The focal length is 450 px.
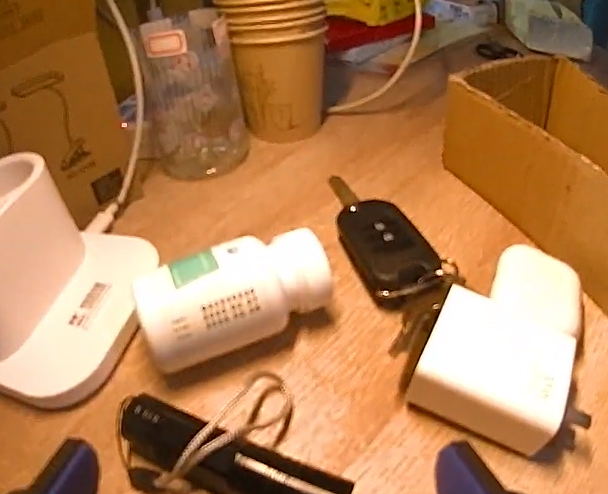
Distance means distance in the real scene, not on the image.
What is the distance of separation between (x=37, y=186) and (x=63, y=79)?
7.1 centimetres

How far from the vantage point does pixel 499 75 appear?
26.2 centimetres

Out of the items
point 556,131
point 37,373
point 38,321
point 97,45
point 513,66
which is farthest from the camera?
point 556,131

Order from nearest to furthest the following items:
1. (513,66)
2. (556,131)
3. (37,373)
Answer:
1. (37,373)
2. (513,66)
3. (556,131)

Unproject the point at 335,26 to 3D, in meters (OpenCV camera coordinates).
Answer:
(0.037, -0.237, 0.439)

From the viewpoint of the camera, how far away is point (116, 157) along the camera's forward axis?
25.9cm

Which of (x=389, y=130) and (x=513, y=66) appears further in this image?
(x=389, y=130)

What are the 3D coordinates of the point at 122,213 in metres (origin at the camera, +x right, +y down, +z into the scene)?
(-0.116, -0.024, 0.273)

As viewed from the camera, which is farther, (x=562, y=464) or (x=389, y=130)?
(x=389, y=130)

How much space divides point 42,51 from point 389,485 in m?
0.257

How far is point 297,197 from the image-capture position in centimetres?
27.2

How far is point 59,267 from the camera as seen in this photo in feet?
0.658

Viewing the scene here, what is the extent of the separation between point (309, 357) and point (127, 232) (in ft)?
0.471

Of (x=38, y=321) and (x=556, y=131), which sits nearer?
(x=38, y=321)

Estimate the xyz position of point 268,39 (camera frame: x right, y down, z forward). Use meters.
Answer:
(-0.019, -0.133, 0.264)

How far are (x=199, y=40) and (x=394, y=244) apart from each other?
157 mm

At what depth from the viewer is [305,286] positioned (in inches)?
6.98

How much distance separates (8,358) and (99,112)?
148 millimetres

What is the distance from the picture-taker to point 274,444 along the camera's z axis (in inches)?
6.08

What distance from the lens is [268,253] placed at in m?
0.177

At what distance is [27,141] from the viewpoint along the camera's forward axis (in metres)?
0.210

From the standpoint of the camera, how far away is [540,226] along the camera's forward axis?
21.9 centimetres

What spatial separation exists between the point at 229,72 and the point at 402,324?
0.590ft
